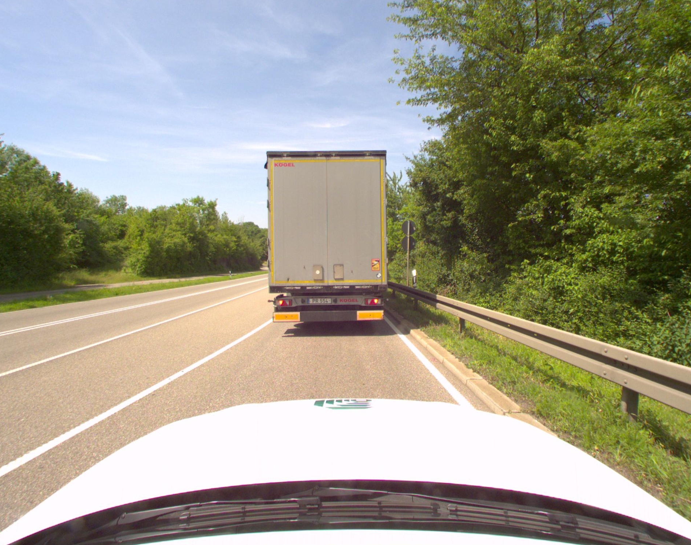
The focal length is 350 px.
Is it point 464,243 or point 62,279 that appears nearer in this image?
point 464,243

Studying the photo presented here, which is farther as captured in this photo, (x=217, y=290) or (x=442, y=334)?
(x=217, y=290)

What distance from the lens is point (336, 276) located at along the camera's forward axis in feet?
25.7

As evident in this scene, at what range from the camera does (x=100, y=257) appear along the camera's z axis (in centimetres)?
4632

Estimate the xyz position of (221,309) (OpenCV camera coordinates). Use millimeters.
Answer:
(-4456, 1292, 12550)

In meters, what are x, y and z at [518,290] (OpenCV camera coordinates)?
(4.47, 0.46, 9.33)

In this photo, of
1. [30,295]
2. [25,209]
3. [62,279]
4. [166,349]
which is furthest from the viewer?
[62,279]

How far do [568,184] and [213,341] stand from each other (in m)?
8.34

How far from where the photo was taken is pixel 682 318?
15.3ft

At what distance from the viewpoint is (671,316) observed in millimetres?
4823

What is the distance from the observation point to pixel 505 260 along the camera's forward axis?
1165 centimetres

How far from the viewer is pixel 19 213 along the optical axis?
2425 cm

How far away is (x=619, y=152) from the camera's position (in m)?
5.25

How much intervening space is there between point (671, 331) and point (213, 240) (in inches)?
2646

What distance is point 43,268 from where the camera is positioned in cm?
2627

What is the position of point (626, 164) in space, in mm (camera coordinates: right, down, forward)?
(3936, -1493, 5030)

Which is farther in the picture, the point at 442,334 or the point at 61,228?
the point at 61,228

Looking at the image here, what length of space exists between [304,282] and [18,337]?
663 cm

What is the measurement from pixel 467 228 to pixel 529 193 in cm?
479

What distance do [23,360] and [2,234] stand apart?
25.0 metres

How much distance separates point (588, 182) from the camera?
778 cm

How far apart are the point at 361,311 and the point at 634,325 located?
465cm

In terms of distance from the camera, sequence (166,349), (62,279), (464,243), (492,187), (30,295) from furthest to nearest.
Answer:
1. (62,279)
2. (30,295)
3. (464,243)
4. (492,187)
5. (166,349)
